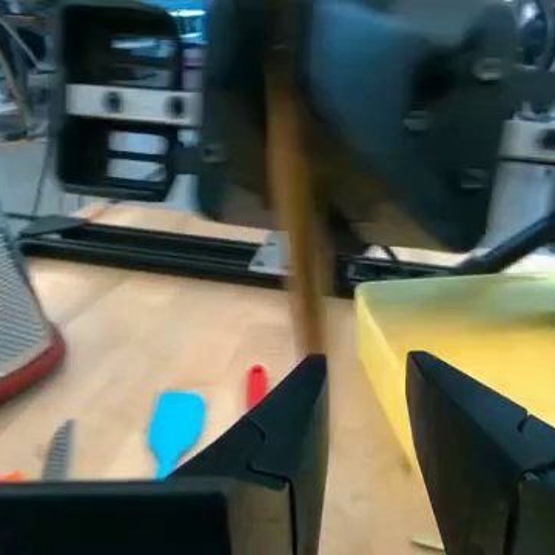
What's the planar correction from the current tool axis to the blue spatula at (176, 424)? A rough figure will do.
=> left: 5 in, down: 7 in
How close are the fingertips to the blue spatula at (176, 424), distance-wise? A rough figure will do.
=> about 12 in
